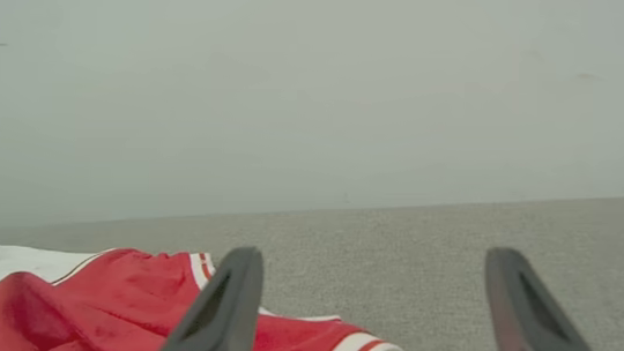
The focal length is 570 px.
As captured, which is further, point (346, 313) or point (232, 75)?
point (232, 75)

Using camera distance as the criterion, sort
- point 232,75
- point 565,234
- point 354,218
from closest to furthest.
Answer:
point 565,234, point 354,218, point 232,75

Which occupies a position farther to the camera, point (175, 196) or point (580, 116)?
point (175, 196)

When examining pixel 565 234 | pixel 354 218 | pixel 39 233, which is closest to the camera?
pixel 565 234

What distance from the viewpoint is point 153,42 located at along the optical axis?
658 millimetres

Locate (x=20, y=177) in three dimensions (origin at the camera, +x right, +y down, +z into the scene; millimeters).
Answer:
(-371, 4, 759)

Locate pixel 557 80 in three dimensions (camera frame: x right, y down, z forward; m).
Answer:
(0.259, -0.102, 0.581)

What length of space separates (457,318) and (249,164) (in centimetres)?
41.4

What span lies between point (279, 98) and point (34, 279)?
1.289 ft

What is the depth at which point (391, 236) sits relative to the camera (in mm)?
434

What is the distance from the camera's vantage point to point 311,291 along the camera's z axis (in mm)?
368

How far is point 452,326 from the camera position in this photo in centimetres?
31.0

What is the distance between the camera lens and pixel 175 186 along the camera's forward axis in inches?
28.23

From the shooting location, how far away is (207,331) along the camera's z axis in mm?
87

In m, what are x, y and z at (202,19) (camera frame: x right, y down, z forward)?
(-0.115, -0.167, 0.637)

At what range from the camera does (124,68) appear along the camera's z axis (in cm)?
67.7

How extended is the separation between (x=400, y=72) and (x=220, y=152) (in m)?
0.233

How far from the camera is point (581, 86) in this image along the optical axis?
1.896ft

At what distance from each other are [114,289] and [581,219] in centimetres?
34.5

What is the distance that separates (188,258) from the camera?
41.7 centimetres

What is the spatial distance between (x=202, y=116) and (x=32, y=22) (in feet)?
0.699

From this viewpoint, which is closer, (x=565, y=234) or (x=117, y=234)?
(x=565, y=234)

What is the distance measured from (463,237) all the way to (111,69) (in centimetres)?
46.3
